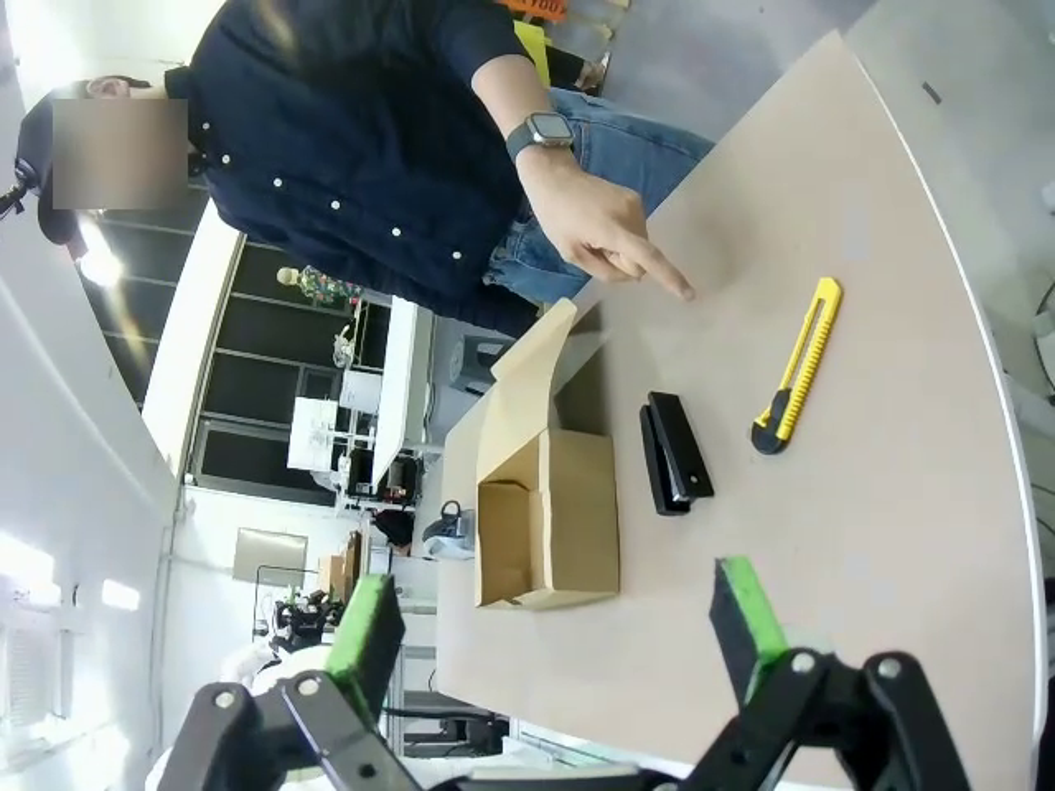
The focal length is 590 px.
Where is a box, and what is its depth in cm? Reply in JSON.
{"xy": [566, 511], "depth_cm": 63.3}
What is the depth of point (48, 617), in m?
2.321
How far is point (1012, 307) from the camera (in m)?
0.935
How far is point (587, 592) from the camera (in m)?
0.609
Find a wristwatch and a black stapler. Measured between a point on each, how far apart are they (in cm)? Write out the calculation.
Wristwatch: at (548, 131), depth ≈ 50.0 cm
Black stapler: at (679, 478), depth ≈ 51.6 cm
Offset across the image ≈ 33.6 cm
Depth offset = 51.6 - 50.0 = 1.6 cm
Straight-line distance = sqrt(offset across the image^2 + depth offset^2) = sqrt(33.6^2 + 1.6^2) = 33.6 cm
